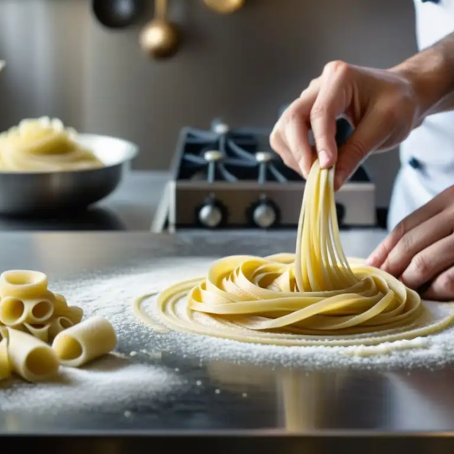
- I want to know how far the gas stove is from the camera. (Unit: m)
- 2.28 metres
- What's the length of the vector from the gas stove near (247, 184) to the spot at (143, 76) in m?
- 0.74 metres
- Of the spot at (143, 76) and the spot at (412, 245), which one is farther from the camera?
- the spot at (143, 76)
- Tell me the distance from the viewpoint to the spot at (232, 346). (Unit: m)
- 1.49 metres
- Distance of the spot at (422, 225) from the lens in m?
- 1.68 metres
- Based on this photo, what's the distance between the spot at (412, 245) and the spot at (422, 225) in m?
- 0.03 metres
